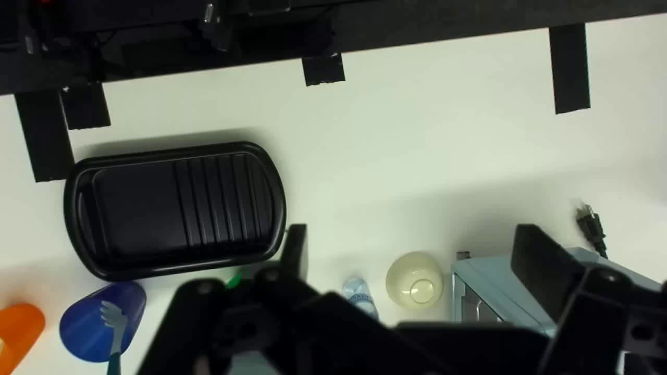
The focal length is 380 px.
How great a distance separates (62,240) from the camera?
0.48m

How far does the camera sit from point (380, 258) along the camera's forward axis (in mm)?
528

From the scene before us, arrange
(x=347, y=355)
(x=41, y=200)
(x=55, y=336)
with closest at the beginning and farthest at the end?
1. (x=347, y=355)
2. (x=41, y=200)
3. (x=55, y=336)

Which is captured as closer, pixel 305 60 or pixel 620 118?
pixel 305 60

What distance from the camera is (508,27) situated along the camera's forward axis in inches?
19.52

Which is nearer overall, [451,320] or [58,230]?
[58,230]

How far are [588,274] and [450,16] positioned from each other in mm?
451

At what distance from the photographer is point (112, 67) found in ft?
1.50

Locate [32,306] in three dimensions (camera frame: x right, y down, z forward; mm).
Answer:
(-387, 150, 489)

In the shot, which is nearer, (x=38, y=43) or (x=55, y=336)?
(x=38, y=43)

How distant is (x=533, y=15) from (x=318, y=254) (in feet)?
1.38

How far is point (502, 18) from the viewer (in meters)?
0.49

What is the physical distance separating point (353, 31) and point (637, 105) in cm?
40.5

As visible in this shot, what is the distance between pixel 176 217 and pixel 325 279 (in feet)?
0.70

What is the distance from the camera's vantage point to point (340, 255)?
0.52 m

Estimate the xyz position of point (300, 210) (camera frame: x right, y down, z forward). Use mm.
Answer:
(-46, 28, 505)

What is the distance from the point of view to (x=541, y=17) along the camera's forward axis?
0.50 meters

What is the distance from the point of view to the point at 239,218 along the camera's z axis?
0.50 metres

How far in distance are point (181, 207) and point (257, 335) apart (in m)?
0.41

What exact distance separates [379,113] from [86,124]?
359mm

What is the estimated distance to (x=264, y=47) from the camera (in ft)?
1.54

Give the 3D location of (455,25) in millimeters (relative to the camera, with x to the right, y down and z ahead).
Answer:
(154, -209, 490)

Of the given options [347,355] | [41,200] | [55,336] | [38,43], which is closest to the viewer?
[347,355]
